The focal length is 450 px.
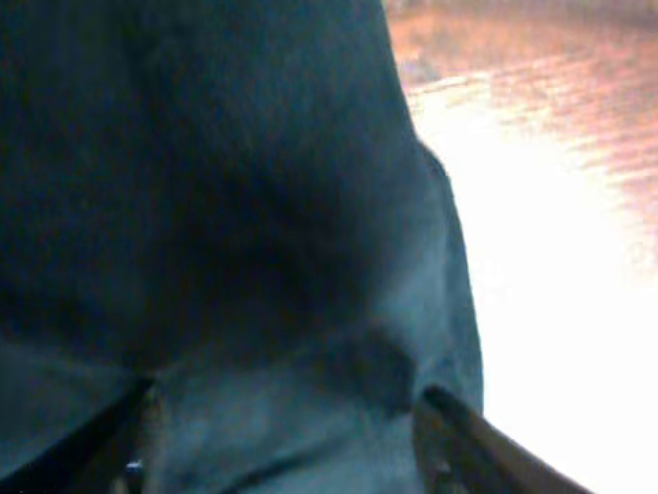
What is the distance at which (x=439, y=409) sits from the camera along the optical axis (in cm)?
8.3

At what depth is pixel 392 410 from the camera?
0.348 ft

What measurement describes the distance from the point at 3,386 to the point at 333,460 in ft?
0.248

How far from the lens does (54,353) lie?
0.085 metres

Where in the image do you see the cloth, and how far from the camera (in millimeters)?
[263,275], 89 millimeters

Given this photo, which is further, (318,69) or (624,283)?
(624,283)

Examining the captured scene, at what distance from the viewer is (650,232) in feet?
0.341

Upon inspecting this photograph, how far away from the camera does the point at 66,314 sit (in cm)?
8.3

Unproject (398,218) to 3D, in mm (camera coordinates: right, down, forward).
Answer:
(13, -6, 89)

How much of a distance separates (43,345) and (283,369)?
0.162 ft

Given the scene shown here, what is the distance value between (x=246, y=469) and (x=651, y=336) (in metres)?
0.104

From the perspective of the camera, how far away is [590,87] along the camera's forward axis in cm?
8.9

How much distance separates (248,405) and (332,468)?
2.9cm

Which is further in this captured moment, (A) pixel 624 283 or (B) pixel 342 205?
(A) pixel 624 283

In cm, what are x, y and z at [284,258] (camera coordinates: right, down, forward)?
(-0.9, 0.2, 8.8)

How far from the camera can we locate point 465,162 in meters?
0.089

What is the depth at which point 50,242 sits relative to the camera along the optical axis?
78 mm
